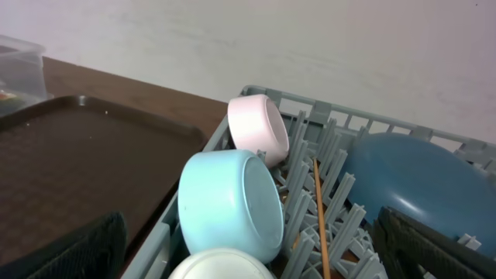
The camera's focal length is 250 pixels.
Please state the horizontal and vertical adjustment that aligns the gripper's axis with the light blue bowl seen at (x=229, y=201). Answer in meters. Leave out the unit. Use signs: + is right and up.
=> [-0.012, -0.047]
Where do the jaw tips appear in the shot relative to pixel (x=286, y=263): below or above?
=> above
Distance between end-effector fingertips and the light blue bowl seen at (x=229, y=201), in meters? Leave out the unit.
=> 0.089
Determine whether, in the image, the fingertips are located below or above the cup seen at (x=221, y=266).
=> above
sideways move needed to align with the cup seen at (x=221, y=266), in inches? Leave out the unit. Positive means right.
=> -0.5
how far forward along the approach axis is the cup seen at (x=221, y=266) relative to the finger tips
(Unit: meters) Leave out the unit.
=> 0.023
